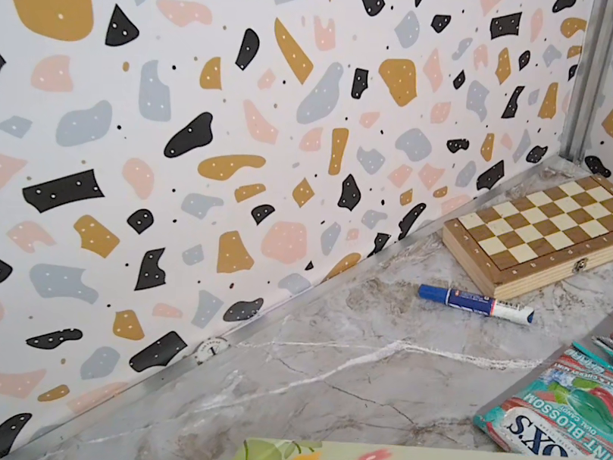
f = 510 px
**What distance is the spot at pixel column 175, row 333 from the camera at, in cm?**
Roughly 56.6 centimetres

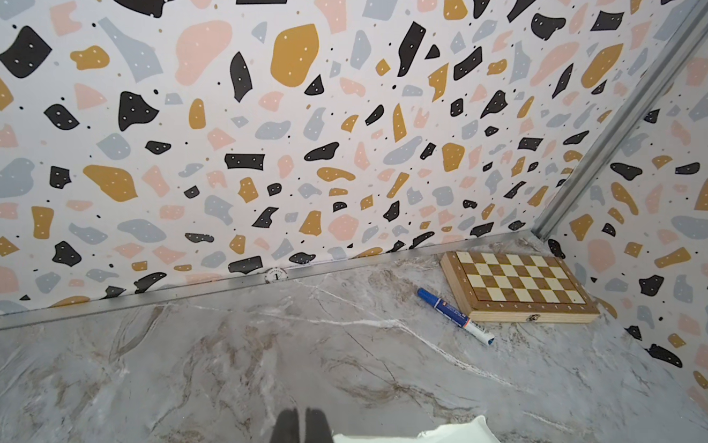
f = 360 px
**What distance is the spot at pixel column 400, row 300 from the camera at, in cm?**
Roughly 61.7 centimetres

